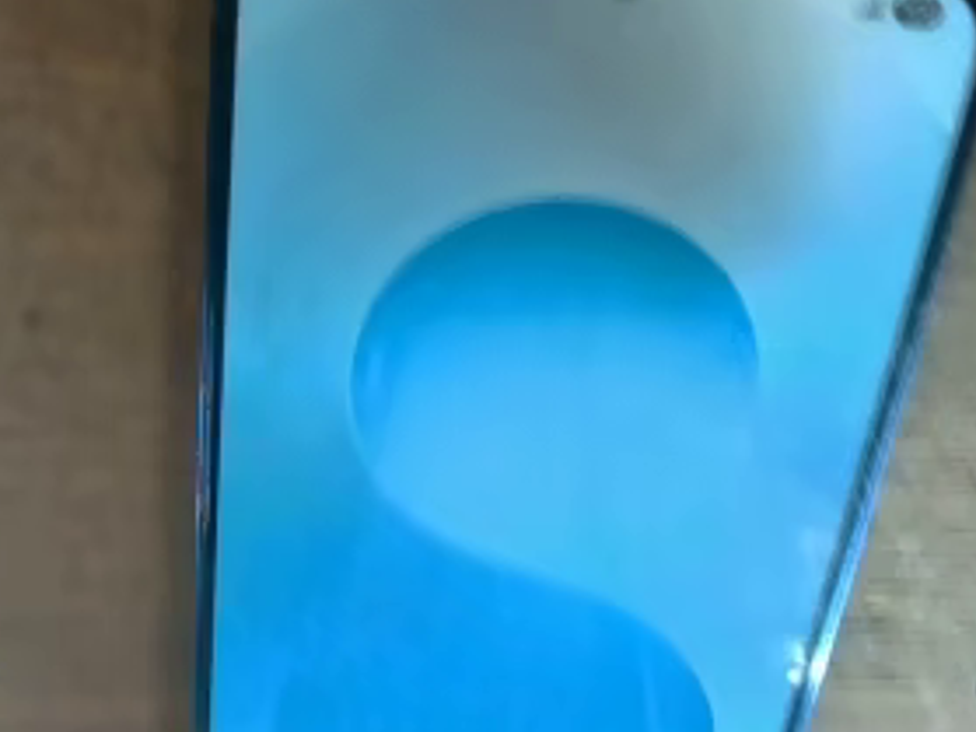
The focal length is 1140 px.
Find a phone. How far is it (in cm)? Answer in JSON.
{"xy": [592, 127], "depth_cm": 11.3}
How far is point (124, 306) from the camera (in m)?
0.13
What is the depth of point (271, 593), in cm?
13.4
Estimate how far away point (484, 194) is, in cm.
11.5
